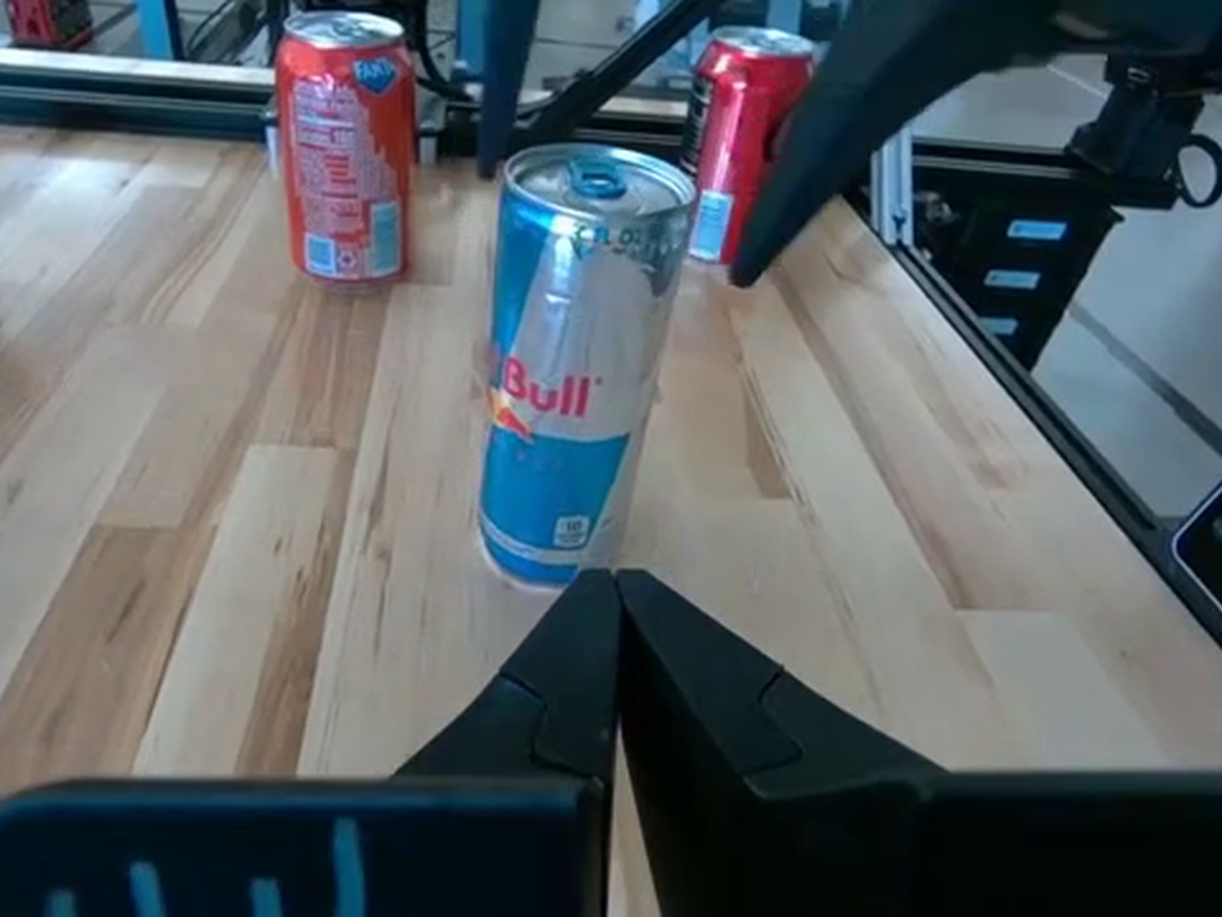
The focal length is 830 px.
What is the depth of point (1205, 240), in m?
2.835
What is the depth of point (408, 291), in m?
0.443
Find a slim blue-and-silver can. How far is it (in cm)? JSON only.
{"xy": [576, 370], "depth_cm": 23.9}
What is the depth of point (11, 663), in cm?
24.6
